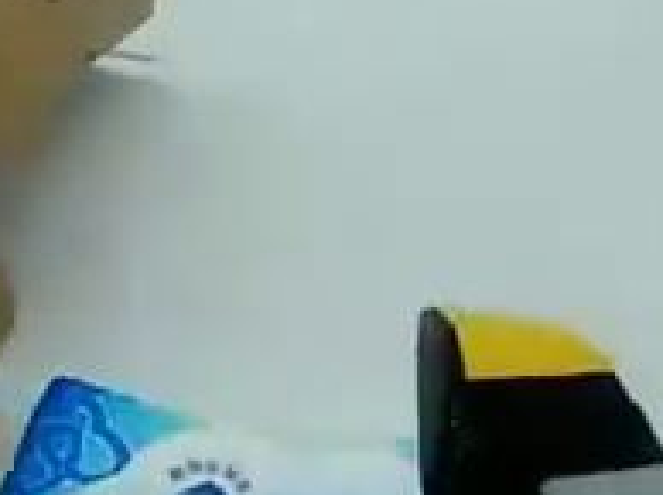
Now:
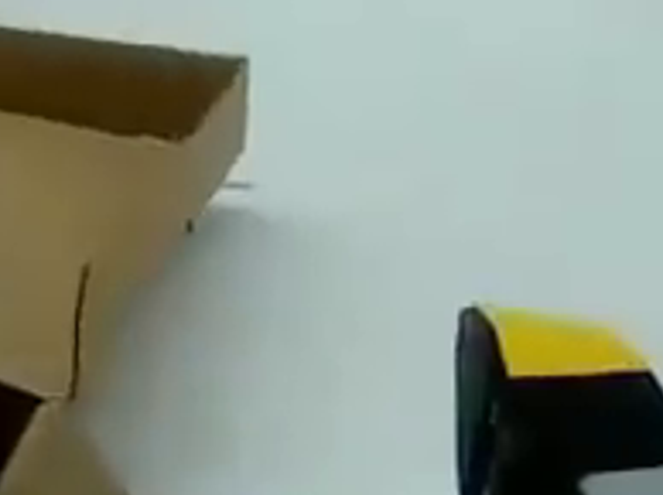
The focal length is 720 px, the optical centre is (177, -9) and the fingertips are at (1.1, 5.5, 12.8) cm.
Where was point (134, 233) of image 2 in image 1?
[34, 42]
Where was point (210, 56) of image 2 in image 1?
out of view
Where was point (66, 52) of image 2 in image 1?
out of view
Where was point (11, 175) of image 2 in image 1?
out of view
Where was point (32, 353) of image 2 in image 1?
out of view
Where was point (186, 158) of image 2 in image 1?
[89, 1]
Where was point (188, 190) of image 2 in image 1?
[91, 29]
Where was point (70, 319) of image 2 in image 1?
out of view
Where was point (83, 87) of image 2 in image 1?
out of view
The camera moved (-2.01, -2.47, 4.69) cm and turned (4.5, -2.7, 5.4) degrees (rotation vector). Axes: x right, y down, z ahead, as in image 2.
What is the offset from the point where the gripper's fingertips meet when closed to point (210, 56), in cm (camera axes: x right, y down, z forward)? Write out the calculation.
Same point in image 1: out of view, so can't triangulate
Depth by eye ≈ 27.8 cm
Right of the camera = (x - centre x) × depth / focal length = (210 - 177) × 27.8 / 720 = 1.3 cm
Down from the camera = (y - centre y) × depth / focal length = (56 - (-9)) × 27.8 / 720 = 2.5 cm
From the fingertips = (right, down, depth) - fingertips = (1.3, 2.5, 27.8) - (1.1, 5.5, 12.8) = (0.2, -3.0, 15.0) cm
Would the fingertips close on that exact spot? no
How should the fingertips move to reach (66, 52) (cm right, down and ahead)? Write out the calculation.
Same point in image 1: out of view, so can't triangulate
Depth by eye ≈ 30.0 cm
Right of the camera = (x - centre x) × depth / focal length = (66 - 177) × 30.0 / 720 = -4.6 cm
Down from the camera = (y - centre y) × depth / focal length = (52 - (-9)) × 30.0 / 720 = 2.5 cm
From the fingertips = (right, down, depth) - fingertips = (-4.6, 2.5, 30.0) - (1.1, 5.5, 12.8) = (-5.7, -3.0, 17.2) cm
Would the fingertips close on that exact spot? no
